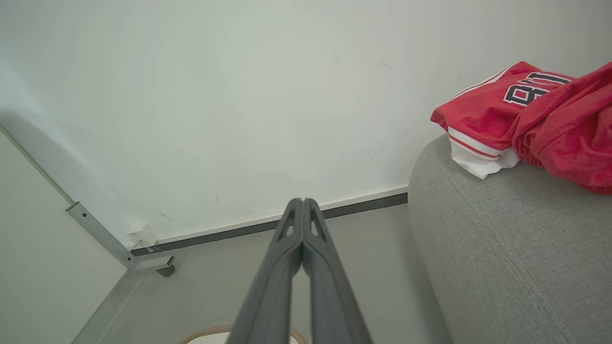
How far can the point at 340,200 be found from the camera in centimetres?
78.8

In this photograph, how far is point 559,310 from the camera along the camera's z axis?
165 millimetres

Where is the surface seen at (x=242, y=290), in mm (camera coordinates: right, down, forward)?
(-194, 308, 718)

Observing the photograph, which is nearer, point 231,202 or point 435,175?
point 435,175

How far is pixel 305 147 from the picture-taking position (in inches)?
27.40

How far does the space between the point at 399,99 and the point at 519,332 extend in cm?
54.1

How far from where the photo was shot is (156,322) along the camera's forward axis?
72.6 cm

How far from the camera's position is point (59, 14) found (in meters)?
0.544

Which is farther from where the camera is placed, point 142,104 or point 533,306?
point 142,104

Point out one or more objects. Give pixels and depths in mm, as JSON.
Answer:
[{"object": "seat", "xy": [507, 248], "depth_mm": 220}, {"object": "clothing", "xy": [526, 115], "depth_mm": 225}]

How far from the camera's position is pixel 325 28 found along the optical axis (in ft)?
1.711

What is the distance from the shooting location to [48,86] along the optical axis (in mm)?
660

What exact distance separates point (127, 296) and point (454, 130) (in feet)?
3.708

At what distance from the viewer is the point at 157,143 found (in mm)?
736

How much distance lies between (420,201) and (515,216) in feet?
0.535

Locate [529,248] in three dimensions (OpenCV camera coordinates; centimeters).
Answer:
(20.5, 5.4, 20.5)

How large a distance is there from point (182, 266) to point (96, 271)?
266mm

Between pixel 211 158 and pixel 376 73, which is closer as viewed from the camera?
pixel 376 73
